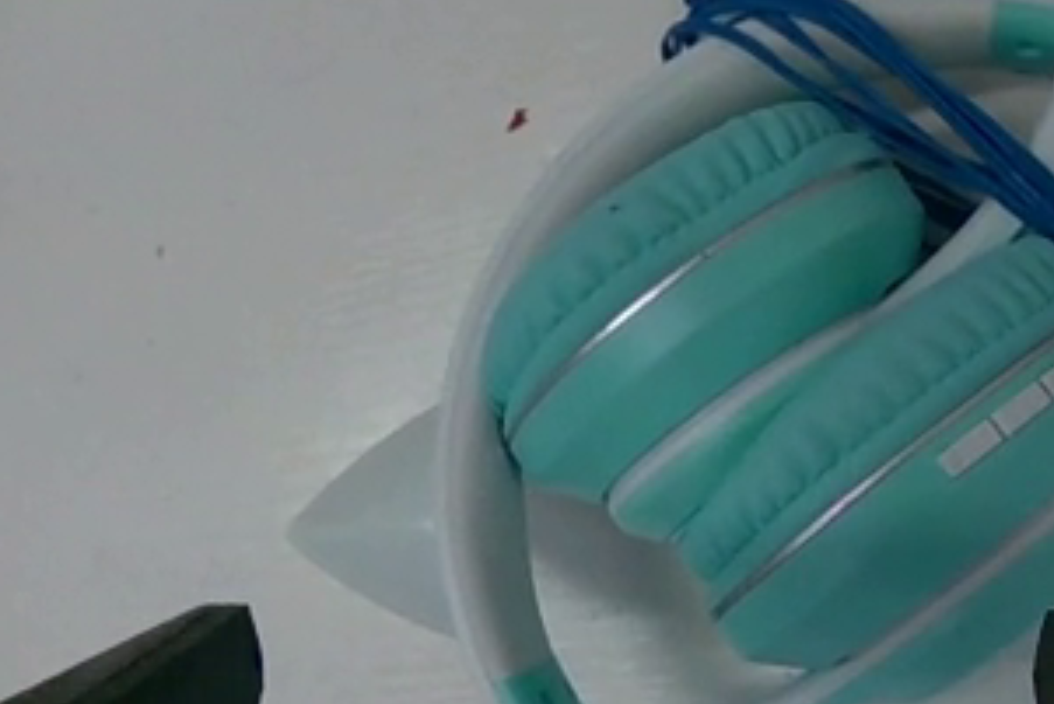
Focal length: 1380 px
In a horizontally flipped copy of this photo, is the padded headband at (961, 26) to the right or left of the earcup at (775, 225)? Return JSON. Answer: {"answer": "left"}
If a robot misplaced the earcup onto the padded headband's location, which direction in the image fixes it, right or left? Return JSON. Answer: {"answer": "left"}
